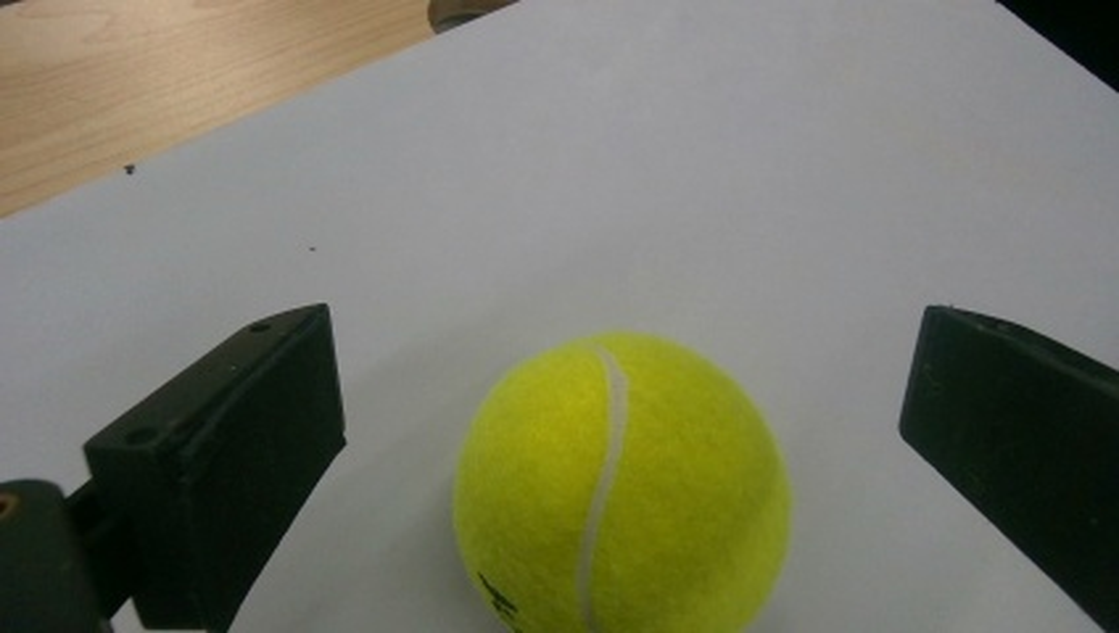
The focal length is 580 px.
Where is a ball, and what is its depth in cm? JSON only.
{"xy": [621, 486], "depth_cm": 9.2}
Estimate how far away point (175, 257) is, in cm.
15.7
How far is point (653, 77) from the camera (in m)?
0.227
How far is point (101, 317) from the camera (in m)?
0.146
